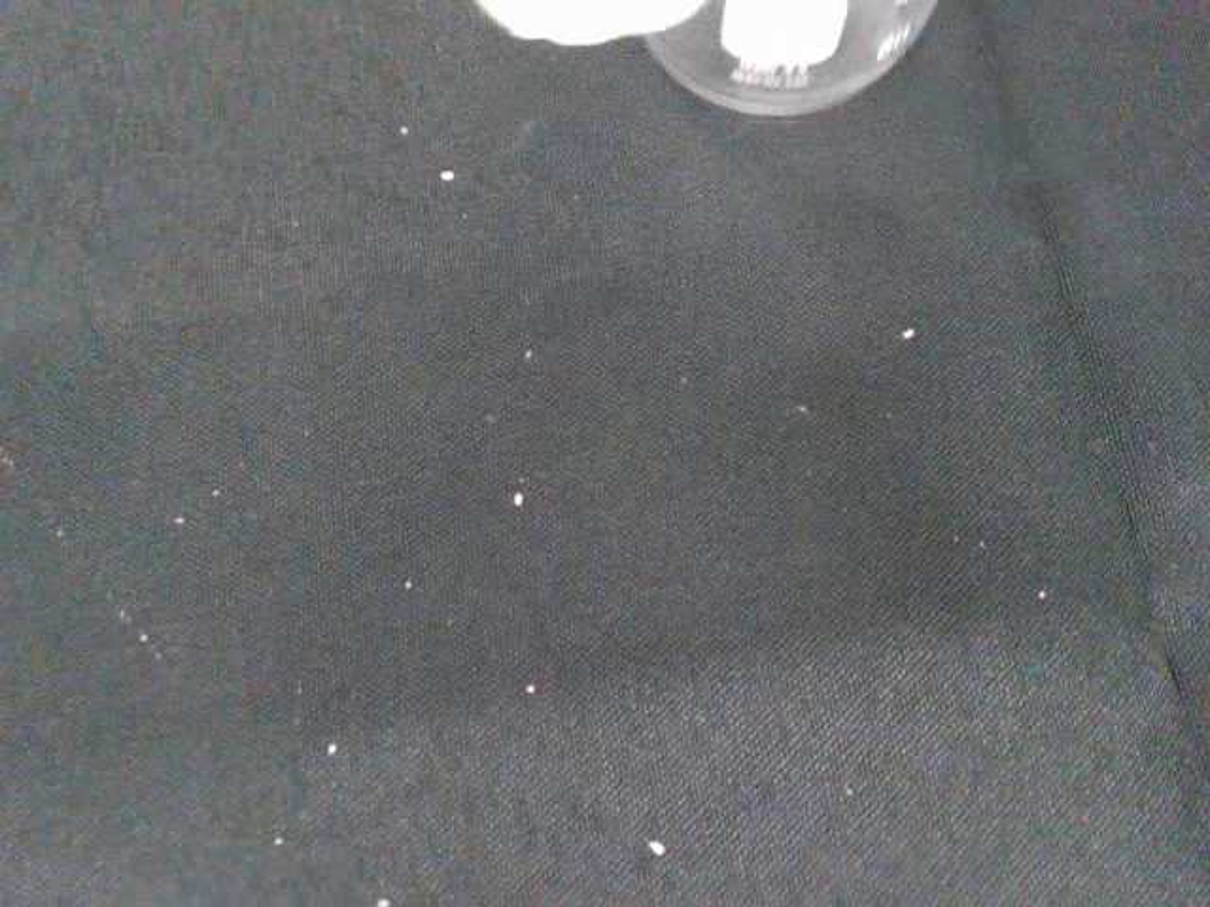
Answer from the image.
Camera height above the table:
16 centimetres.
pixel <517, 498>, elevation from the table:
0 centimetres.
